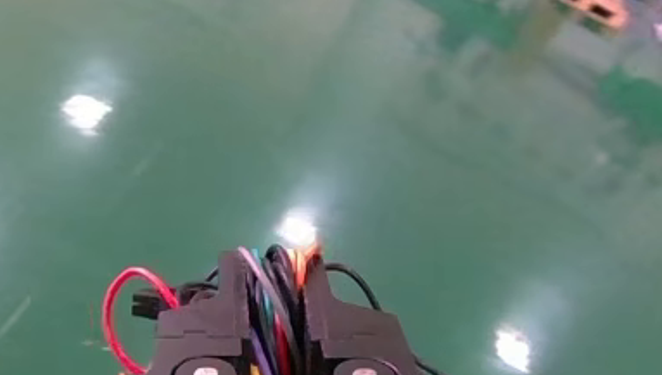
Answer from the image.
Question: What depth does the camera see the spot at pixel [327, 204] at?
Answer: 7.4 ft.

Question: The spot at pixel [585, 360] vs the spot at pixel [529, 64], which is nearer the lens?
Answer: The spot at pixel [585, 360].

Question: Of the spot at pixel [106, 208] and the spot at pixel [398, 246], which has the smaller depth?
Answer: The spot at pixel [106, 208].

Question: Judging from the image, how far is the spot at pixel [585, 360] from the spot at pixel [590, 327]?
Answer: 0.6 ft.

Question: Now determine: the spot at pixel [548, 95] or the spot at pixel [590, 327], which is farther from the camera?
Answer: The spot at pixel [548, 95].

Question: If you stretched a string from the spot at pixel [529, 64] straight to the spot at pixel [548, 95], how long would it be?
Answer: 0.9 ft.

